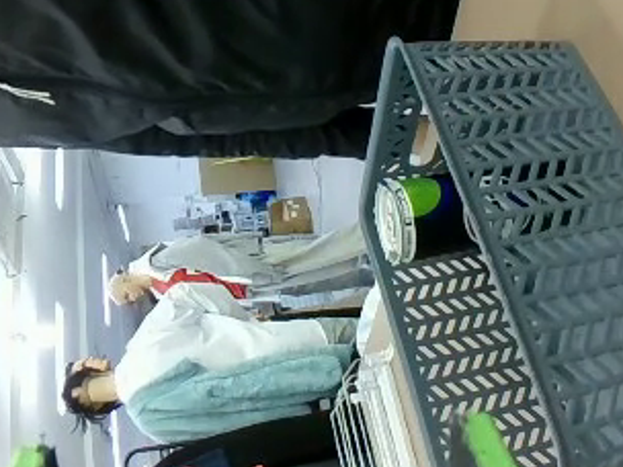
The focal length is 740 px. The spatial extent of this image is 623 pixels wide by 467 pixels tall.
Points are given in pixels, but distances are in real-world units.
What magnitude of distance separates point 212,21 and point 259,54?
5.9 centimetres

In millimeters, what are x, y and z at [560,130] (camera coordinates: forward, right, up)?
(457, 161, 65)

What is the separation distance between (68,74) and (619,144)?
519 millimetres

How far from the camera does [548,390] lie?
0.356m

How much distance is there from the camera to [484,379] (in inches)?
21.66

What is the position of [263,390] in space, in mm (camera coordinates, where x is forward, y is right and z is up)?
(1799, -116, -387)

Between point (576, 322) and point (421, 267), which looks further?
point (421, 267)

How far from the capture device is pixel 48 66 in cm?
69.1

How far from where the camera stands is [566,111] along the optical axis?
1.537 ft

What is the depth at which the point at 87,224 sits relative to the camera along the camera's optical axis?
16.577 ft

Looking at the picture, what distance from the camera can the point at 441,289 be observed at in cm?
58.9

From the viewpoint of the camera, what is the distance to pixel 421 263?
1.985 ft

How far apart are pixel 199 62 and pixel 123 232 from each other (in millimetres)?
4669

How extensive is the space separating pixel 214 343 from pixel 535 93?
147.1 centimetres

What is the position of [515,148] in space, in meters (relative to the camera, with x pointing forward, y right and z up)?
(0.443, 0.126, 0.051)

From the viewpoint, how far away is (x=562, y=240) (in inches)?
15.86

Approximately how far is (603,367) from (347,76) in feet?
1.641

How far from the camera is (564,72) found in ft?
1.615

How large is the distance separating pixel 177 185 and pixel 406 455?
4405mm
